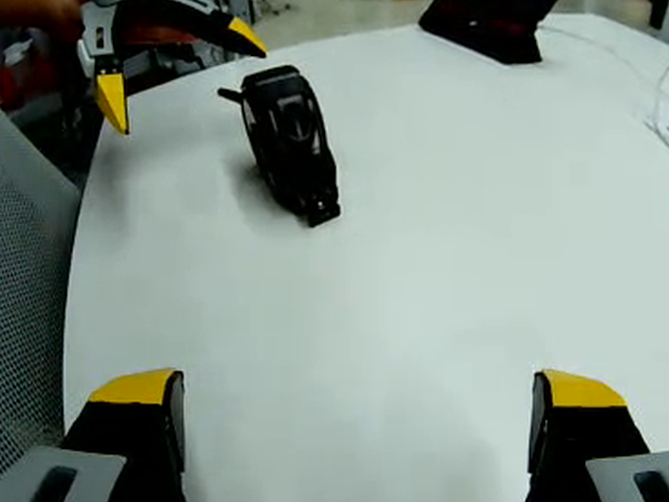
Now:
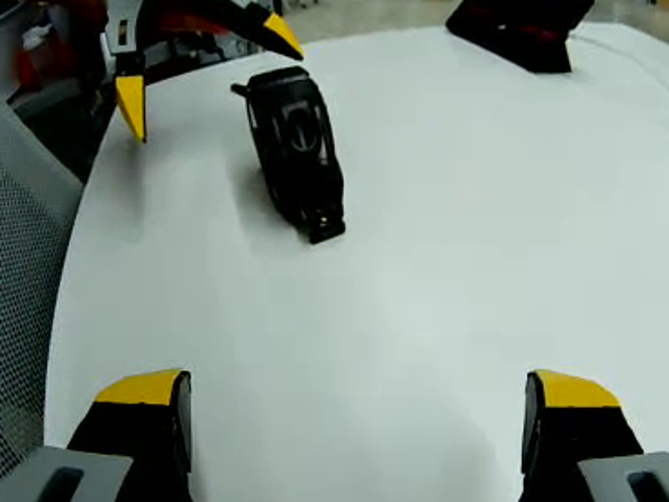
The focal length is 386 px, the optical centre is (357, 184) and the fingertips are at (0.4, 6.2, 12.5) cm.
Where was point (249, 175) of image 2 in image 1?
[245, 170]
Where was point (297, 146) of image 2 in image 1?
[294, 136]
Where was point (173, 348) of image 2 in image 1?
[180, 344]
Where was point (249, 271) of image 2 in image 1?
[252, 257]
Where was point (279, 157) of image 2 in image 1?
[275, 148]
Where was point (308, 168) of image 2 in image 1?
[302, 158]
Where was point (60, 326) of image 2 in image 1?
[69, 329]
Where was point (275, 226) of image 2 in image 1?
[273, 214]
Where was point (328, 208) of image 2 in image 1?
[323, 192]
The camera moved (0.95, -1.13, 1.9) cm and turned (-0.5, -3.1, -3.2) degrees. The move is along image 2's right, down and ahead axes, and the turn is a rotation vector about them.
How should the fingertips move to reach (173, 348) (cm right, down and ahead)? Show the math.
In image 1: (180, 344)
Lens distortion: too large to triangulate
Depth by eye ≈ 17.6 cm
Right of the camera ≈ -9.8 cm
Down from the camera ≈ 8.7 cm
From the fingertips = (right, down, depth) − fingertips = (-9.8, 8.7, 17.6) − (0.4, 6.2, 12.5) = (-10.2, 2.5, 5.1) cm
Would closing now pinch that exact spot? no
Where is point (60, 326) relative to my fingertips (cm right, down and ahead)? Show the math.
In image 1: (69, 329)
Lens distortion: too large to triangulate
Depth by eye ≈ 17.8 cm
Right of the camera ≈ -18.7 cm
Down from the camera ≈ 8.9 cm
From the fingertips = (right, down, depth) − fingertips = (-18.7, 8.9, 17.8) − (0.4, 6.2, 12.5) = (-19.1, 2.7, 5.3) cm
Would closing now pinch that exact spot? no
